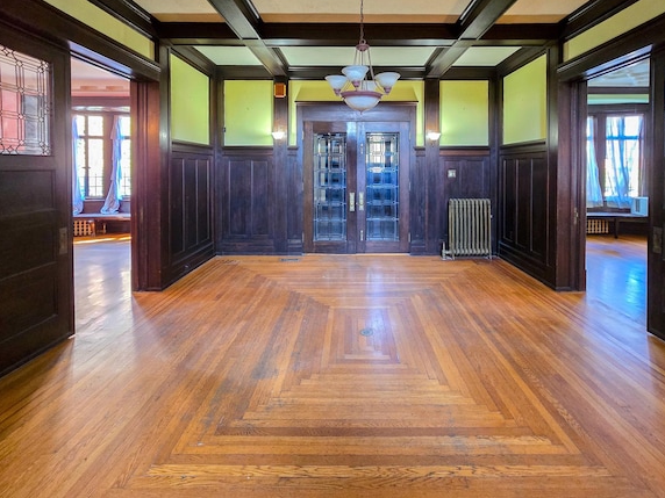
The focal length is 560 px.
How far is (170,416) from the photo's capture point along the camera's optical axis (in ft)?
10.3

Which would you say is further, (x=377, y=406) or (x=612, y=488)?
(x=377, y=406)

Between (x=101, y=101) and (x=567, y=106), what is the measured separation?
9617mm

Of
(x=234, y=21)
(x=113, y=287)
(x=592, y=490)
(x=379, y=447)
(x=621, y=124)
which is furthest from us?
(x=621, y=124)

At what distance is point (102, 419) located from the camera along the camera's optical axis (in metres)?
3.10

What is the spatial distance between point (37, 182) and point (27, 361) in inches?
51.3

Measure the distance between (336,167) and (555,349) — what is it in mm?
5940

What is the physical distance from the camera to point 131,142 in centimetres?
648

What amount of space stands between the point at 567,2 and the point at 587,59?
60cm

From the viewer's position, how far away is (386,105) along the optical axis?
9.30 meters

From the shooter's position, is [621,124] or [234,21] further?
[621,124]

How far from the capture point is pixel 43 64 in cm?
422

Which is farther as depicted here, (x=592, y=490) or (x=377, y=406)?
(x=377, y=406)

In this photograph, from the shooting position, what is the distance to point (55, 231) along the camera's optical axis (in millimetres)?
4435

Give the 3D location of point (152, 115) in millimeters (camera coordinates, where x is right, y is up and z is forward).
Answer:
(-2050, 1526, 6430)

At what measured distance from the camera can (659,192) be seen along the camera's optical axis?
4.45 meters

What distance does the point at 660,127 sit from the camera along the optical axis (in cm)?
439

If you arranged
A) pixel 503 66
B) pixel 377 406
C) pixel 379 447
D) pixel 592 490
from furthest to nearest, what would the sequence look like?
pixel 503 66 > pixel 377 406 > pixel 379 447 > pixel 592 490

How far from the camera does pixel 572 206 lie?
21.2 ft

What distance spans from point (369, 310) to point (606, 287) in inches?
121

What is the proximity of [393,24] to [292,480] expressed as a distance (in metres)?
5.41

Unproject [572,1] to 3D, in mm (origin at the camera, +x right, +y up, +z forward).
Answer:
(2386, 2459, 5506)

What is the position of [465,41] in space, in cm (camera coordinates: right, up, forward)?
(155, 242, 647)
